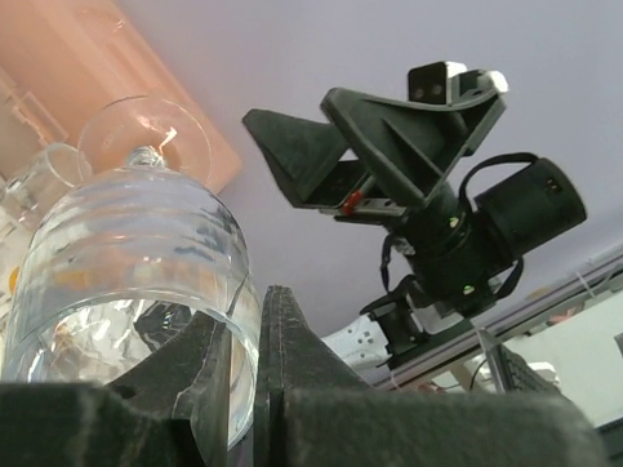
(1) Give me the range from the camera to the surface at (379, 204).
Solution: Depth: 336mm.
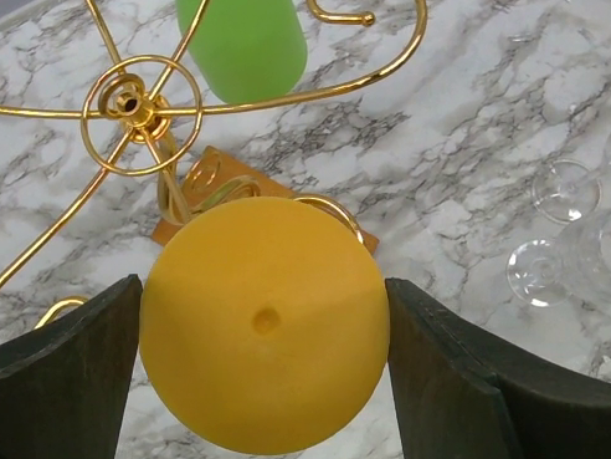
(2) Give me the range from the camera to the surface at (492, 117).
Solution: Depth: 526mm.
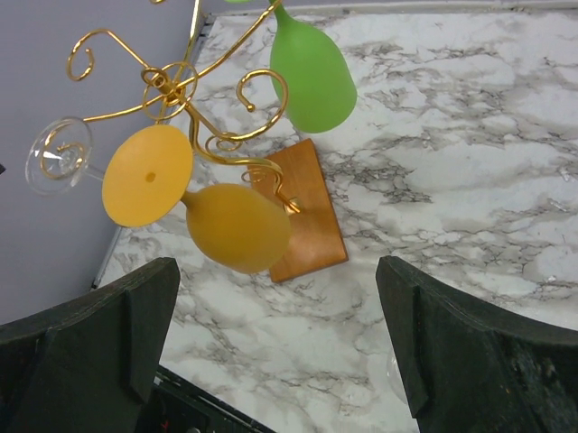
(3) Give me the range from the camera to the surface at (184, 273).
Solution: Depth: 626mm.
